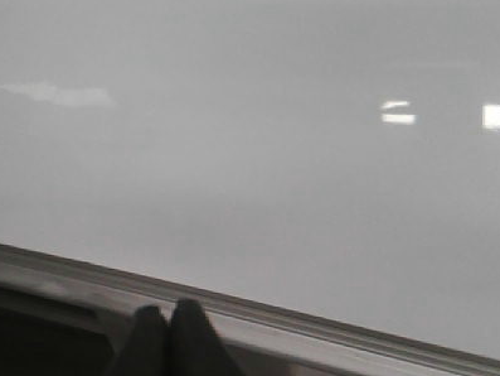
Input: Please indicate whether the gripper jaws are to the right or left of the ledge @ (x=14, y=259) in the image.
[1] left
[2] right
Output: [2] right
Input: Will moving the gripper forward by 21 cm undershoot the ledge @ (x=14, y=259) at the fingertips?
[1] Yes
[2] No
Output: [2] No
